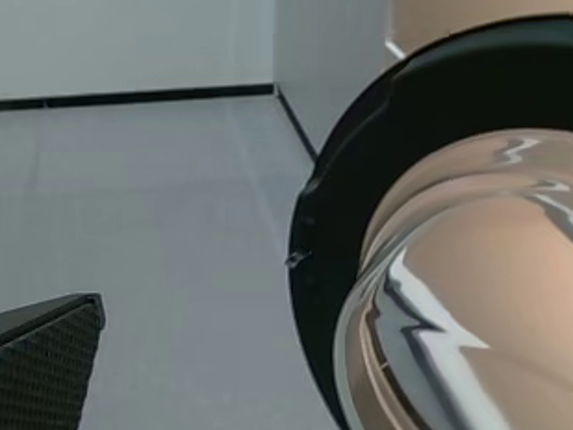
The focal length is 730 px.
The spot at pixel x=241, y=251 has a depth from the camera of 1234 mm.
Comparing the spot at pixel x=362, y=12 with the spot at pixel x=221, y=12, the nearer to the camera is the spot at pixel x=362, y=12.
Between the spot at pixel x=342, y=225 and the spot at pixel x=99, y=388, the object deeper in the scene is the spot at pixel x=99, y=388.
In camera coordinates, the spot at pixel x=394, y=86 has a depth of 428 mm.
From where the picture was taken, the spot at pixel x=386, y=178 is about 454 mm away.
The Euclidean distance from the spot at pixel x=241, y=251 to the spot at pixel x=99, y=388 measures 371 mm.
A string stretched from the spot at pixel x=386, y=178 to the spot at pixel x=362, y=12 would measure 737 mm.
